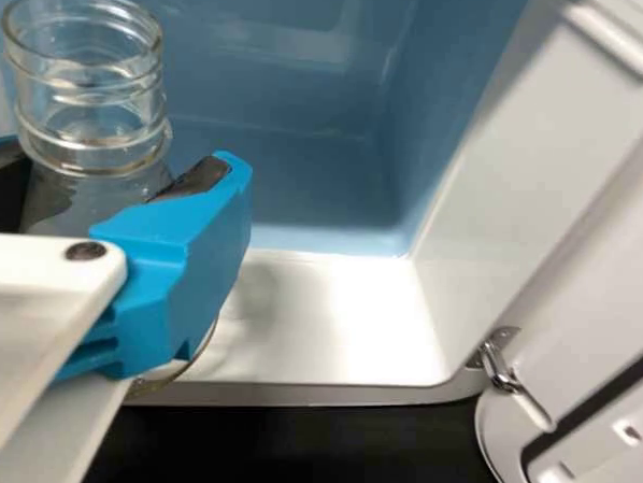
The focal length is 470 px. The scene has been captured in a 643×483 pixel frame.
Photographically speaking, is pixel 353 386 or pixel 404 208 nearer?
pixel 353 386

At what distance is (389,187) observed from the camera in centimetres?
32.6

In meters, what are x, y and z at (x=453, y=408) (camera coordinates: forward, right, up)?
(0.259, 0.072, -0.091)

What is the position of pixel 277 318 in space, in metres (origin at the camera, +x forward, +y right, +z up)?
(0.244, -0.023, -0.041)

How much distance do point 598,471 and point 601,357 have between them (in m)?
0.05

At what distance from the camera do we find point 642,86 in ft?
0.44

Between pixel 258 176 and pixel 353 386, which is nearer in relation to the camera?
pixel 353 386

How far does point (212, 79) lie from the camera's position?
0.33m

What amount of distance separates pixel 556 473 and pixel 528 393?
0.115ft

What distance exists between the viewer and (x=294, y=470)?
22.1cm

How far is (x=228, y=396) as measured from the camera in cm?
22.5

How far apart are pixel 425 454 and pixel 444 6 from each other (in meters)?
0.24

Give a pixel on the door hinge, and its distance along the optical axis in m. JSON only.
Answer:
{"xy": [499, 363], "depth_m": 0.210}

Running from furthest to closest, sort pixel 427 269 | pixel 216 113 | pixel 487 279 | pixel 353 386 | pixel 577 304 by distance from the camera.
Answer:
pixel 216 113 → pixel 427 269 → pixel 353 386 → pixel 487 279 → pixel 577 304

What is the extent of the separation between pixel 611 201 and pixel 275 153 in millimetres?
236

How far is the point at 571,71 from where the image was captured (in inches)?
6.41

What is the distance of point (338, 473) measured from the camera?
22.4 cm

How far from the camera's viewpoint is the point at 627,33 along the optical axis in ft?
0.47
